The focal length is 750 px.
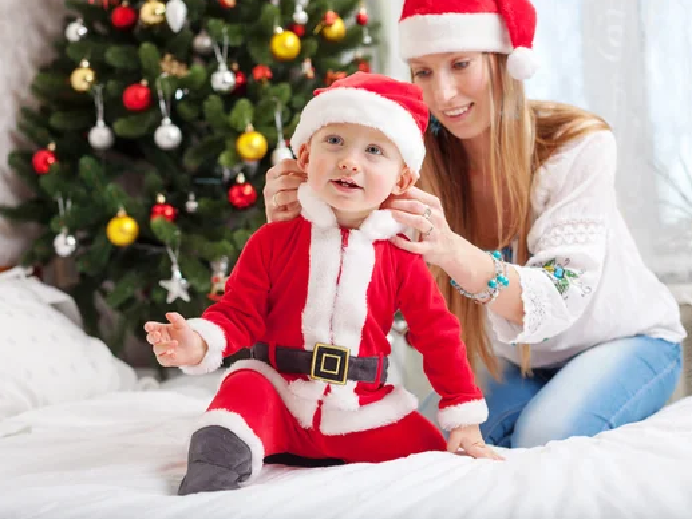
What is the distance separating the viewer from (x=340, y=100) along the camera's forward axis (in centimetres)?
108

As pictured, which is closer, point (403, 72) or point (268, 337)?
point (268, 337)

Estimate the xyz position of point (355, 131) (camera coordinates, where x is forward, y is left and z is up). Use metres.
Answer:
(1.07, -0.01, 0.18)

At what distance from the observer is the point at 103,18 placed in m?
2.31

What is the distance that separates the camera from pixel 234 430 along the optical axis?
3.28 feet

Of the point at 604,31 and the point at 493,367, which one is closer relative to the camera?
the point at 493,367

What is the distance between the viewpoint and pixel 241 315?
1118 mm

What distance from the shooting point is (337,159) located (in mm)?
1066

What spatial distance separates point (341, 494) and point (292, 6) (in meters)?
1.68

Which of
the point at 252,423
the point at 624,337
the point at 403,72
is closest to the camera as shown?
the point at 252,423

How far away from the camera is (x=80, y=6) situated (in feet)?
7.49

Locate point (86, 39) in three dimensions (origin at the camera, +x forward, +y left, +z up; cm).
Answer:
(227, 79, 67)

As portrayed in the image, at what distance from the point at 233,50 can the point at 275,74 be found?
15cm

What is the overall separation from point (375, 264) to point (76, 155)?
1509 mm

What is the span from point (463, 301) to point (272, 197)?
23.9 inches

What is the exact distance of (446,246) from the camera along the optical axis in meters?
1.21

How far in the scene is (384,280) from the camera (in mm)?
1127

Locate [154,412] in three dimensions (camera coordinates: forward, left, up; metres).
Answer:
(1.58, 0.40, -0.32)

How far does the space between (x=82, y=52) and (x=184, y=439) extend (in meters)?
1.38

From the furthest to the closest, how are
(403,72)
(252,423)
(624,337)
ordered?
(403,72)
(624,337)
(252,423)

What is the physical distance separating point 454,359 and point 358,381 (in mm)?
147

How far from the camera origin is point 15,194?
89.9 inches
